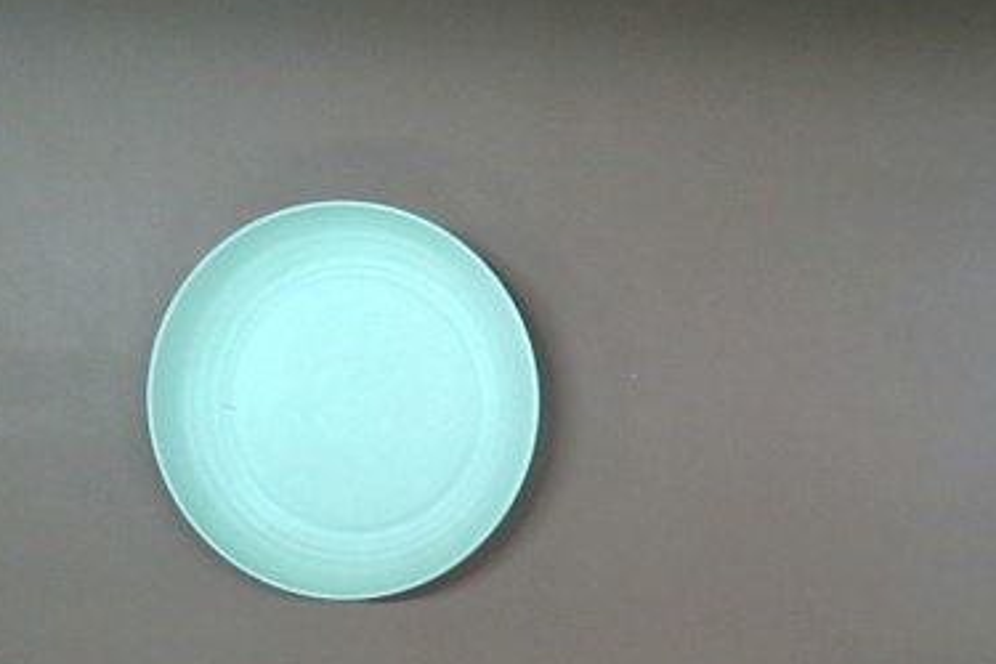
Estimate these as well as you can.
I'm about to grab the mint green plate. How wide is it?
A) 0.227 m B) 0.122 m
A

